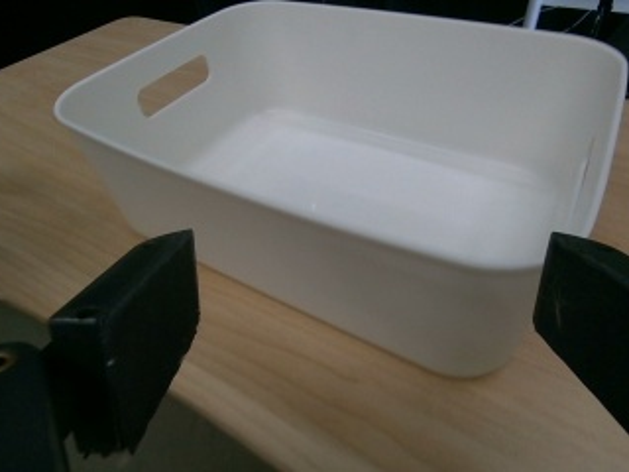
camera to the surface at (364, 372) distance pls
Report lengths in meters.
Looks like 0.211 m.
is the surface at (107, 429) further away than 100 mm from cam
no
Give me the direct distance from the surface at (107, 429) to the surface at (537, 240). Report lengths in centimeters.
~25.8 cm
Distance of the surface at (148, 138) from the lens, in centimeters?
It's about 30.2 cm away.
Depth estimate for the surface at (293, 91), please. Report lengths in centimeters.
Its depth is about 37.2 cm.
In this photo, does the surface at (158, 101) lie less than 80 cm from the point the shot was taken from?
yes
